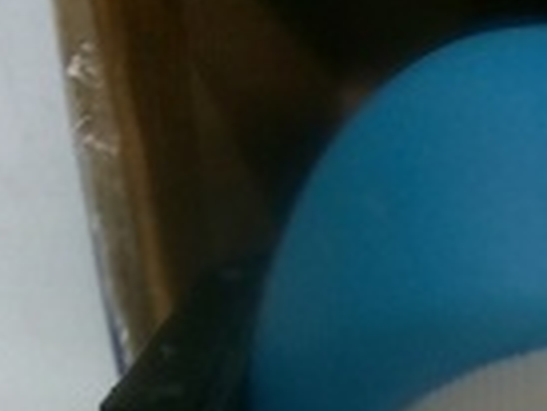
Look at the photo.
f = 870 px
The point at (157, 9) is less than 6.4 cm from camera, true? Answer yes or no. No.
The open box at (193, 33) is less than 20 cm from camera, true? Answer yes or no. Yes.
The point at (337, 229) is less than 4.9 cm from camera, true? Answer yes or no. No.
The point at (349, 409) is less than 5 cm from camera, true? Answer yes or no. No.
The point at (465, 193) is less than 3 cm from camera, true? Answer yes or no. No.
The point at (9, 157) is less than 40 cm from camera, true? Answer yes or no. Yes.
